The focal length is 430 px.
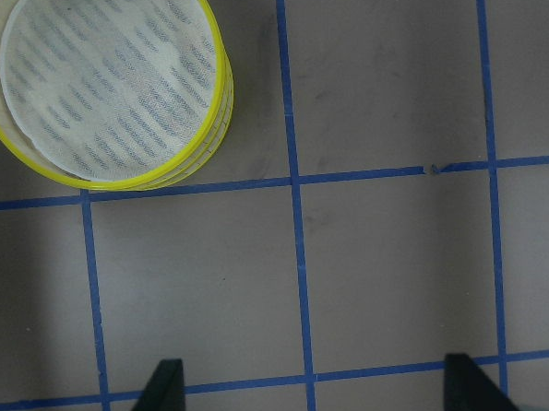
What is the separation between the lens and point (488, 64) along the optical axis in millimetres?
498

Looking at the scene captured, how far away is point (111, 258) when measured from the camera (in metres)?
0.502

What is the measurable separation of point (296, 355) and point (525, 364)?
285 millimetres

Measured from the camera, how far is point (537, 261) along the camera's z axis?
51.3 cm

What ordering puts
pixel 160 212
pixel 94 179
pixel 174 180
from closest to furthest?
pixel 94 179
pixel 174 180
pixel 160 212

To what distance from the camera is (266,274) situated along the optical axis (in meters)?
0.507

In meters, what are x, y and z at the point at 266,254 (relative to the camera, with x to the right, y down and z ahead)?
(-0.010, 0.059, 0.506)

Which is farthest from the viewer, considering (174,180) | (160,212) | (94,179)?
(160,212)

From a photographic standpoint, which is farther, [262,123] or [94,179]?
[262,123]

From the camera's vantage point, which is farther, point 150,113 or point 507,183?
point 507,183

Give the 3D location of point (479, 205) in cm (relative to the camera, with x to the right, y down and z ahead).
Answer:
(24.6, 0.1, 50.8)

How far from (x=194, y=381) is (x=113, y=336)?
0.110 metres

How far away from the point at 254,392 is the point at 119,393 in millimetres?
161

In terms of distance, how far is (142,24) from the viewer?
0.405 metres

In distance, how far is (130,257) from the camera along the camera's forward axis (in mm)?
503

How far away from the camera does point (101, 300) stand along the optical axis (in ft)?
1.656

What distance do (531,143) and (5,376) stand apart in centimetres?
68.6

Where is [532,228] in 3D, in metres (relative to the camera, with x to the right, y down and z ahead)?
(0.314, 0.027, 0.511)

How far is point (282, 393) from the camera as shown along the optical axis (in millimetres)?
515

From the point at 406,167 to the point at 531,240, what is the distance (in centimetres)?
17.8

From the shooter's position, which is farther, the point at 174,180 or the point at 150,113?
the point at 174,180

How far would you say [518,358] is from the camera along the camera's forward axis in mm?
520

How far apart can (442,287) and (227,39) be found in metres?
0.390
